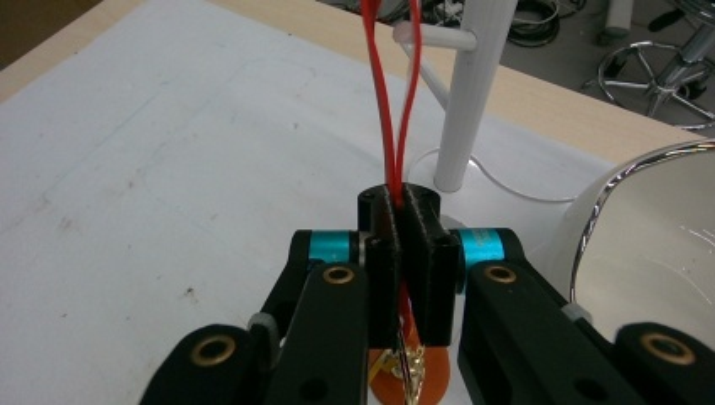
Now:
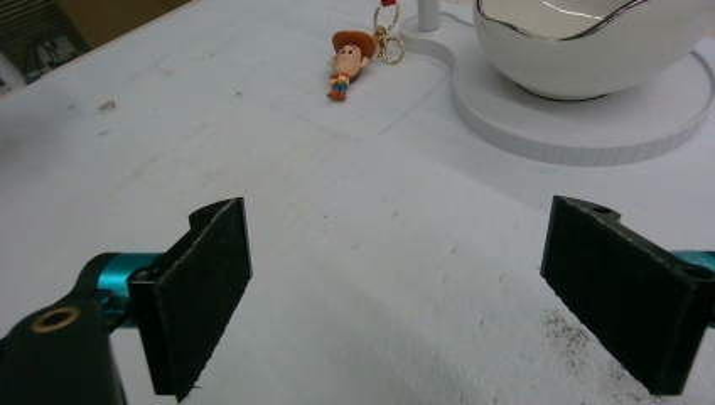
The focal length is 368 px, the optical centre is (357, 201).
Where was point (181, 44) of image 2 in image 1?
[77, 150]
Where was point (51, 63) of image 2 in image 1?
out of view
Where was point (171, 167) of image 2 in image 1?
out of view
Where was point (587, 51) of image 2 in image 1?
out of view
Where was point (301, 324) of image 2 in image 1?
out of view
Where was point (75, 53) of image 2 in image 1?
out of view
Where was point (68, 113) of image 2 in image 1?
out of view
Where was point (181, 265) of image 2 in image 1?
on the gripper
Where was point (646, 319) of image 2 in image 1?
on the gripper
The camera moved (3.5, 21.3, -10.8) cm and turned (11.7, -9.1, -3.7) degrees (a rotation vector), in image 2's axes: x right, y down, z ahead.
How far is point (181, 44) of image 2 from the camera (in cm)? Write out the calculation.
In image 1: (77, 150)
Lens distortion: small
Corrected for the turn = (77, 150) rotated by (-11.7, 9.1, 3.7) degrees = (163, 213)
Disparity in y = 213 − 44 = 169 px
Pixels from centre = 213 − 201 = 12 px
Depth = (focal length × move down − pixels from centre × move ahead) / disparity = (368 × 21.3 − 12 × (-10.8)) / 169 = (7838.4 − (-129.6)) / 169 = 7968 / 169 = 47.1 cm
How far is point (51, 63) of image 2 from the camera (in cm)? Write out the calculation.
In image 1: out of view, so can't triangulate
Depth ≈ 181.5 cm
